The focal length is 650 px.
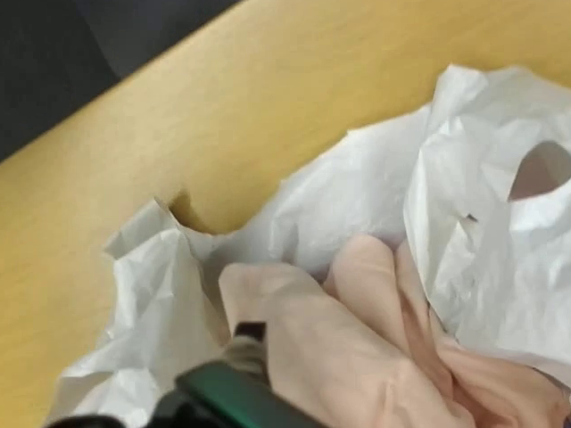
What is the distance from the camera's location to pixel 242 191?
0.407 meters

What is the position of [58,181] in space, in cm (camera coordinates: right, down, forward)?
(-15.0, -2.1, 44.7)

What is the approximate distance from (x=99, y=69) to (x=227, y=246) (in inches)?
49.74

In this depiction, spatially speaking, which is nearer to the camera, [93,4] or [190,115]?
[190,115]

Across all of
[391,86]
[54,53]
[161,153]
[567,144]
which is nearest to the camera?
[567,144]

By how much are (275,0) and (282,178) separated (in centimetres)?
10.1

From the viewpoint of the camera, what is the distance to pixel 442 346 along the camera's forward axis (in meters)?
0.334

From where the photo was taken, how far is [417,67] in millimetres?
361

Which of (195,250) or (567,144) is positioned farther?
(195,250)

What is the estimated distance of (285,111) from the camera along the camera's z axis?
389mm

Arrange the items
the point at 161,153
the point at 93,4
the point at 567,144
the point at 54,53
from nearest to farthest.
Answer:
the point at 567,144
the point at 161,153
the point at 93,4
the point at 54,53

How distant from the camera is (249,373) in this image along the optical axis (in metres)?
0.126

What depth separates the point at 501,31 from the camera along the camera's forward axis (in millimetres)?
344

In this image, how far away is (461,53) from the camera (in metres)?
0.353

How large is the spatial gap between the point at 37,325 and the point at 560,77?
38.1cm

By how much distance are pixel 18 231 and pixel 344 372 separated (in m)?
0.264

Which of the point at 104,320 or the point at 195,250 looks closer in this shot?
the point at 195,250

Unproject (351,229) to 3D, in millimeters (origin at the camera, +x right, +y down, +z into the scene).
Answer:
(38, 9, 375)

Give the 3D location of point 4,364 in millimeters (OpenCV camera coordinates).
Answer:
(-209, 112, 493)

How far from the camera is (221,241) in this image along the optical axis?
409mm

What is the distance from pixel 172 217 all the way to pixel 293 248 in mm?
77

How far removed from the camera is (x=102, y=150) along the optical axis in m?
0.432

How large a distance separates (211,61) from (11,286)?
22.3 centimetres
